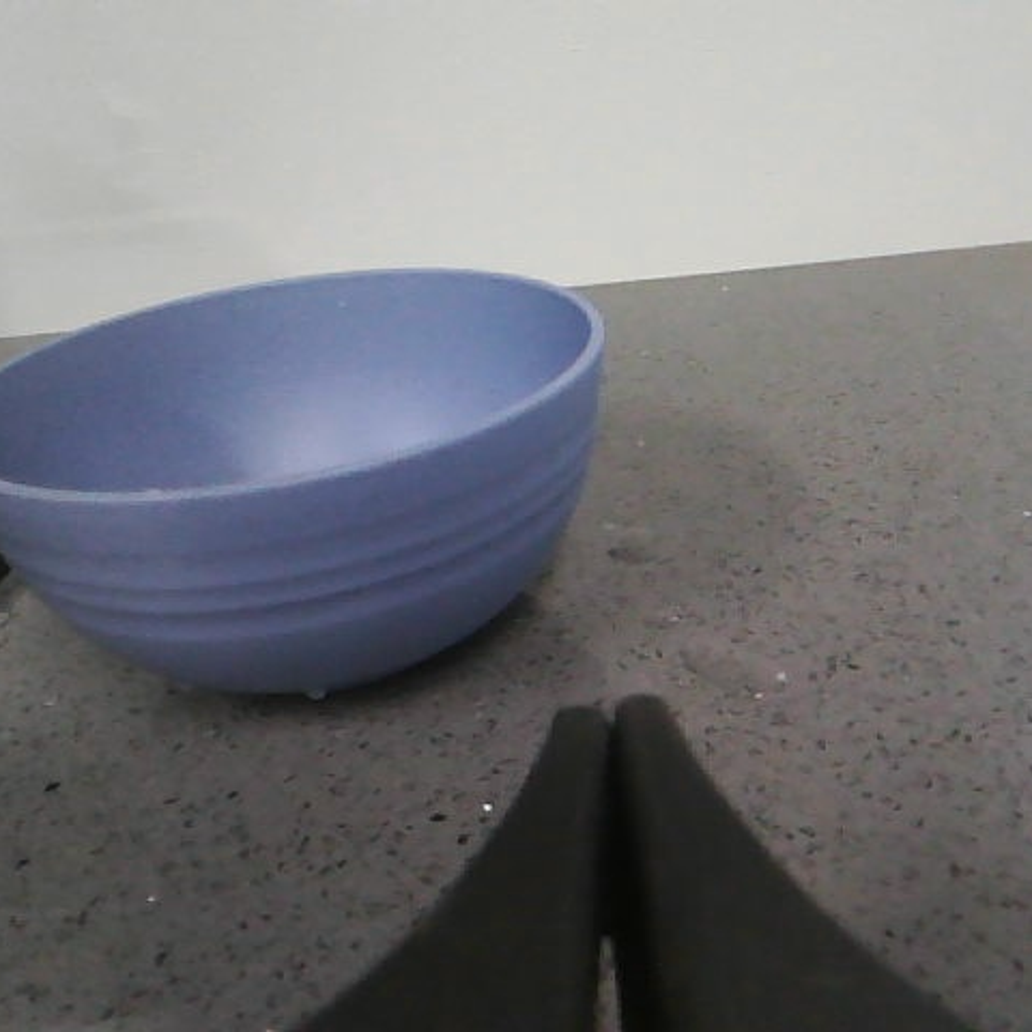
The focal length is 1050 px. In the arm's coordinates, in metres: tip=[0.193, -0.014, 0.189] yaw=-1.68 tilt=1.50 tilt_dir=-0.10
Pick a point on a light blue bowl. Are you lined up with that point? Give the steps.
Light blue bowl: pixel (278, 461)
Where the gripper would land if lowered vertically: below the image
Error right in the image ≈ -0.104 m
Error up in the image ≈ 0.198 m
Image right, in the arm's axes = (cos(yaw), sin(yaw)) = (cos(-1.68), sin(-1.68)) = (-0.109, -0.994)
Image up, in the arm's axes = (-sin(yaw), cos(yaw)) = (0.994, -0.109)
Move = error right · image right + error up · image up = -0.104 · (-0.109, -0.994) + 0.198 · (0.994, -0.109) = (0.208, 0.082) m
Target = tip + move = (0.193, -0.014) + (0.208, 0.082) = (0.401, 0.068) m
Length of the move = √(0.208² + 0.082²) = 0.224 m
Lined up (within 0.02 m)? 0.224 ≥ 0.02, so no
